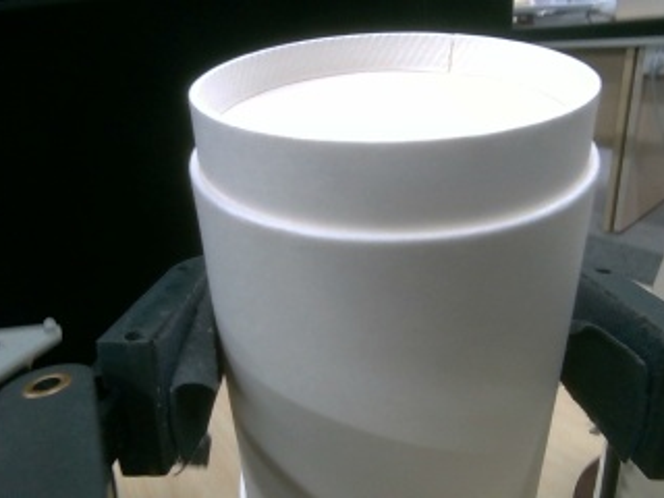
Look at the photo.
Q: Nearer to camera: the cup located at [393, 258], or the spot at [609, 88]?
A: The cup located at [393, 258].
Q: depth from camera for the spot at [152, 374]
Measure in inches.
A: Around 2.6 inches.
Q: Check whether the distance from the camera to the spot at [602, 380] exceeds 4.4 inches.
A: No.
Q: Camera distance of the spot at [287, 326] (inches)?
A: Around 2.4 inches.
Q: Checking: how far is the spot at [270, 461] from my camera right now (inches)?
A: Around 3.0 inches.
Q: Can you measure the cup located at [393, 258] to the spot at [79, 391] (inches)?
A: Around 1.9 inches.
